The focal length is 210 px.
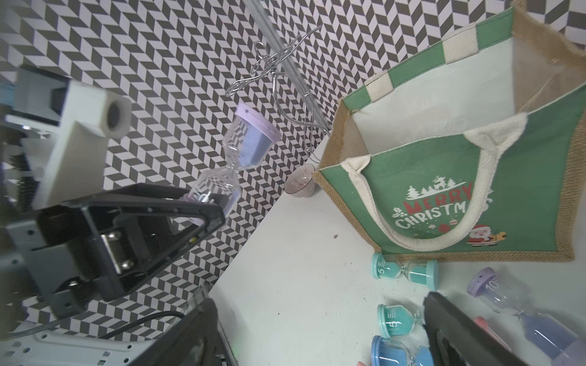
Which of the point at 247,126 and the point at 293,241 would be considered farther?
the point at 293,241

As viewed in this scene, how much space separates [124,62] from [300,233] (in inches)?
22.76

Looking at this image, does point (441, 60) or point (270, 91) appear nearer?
point (441, 60)

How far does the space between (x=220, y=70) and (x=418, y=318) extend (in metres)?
0.728

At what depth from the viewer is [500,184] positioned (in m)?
0.213

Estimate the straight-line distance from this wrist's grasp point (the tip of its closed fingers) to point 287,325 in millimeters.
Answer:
389

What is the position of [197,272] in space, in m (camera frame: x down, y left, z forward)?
(0.253, 0.361, 0.676)

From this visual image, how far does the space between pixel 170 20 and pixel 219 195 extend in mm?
597

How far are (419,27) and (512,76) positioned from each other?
0.232 metres

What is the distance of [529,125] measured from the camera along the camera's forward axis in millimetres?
156

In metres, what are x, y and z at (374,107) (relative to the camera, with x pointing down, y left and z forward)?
(-0.136, -0.119, 0.352)

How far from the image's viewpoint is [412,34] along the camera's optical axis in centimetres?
42.9

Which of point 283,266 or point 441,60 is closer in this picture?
point 441,60

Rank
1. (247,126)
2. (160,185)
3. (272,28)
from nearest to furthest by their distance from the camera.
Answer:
(247,126) → (160,185) → (272,28)

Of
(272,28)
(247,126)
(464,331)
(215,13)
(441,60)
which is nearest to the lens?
(464,331)

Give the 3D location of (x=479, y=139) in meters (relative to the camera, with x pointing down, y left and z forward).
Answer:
(-0.039, -0.139, 0.164)

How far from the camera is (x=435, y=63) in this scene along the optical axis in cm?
29.4

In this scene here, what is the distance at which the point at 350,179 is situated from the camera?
9.33 inches

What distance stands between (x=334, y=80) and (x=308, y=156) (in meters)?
0.282

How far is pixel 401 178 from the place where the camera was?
225 millimetres

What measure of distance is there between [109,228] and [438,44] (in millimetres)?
402

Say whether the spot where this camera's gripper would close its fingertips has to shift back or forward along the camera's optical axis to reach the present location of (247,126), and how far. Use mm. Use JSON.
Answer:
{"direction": "forward", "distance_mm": 71}

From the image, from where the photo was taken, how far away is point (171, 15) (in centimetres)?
51.5

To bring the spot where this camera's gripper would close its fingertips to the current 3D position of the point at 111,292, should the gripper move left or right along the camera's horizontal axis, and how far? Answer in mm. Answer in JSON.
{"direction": "left", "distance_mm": 132}

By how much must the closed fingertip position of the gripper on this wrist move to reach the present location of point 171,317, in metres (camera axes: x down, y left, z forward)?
(-0.006, 0.056, -0.017)

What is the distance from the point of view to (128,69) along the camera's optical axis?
487 millimetres

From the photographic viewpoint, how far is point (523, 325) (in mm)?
234
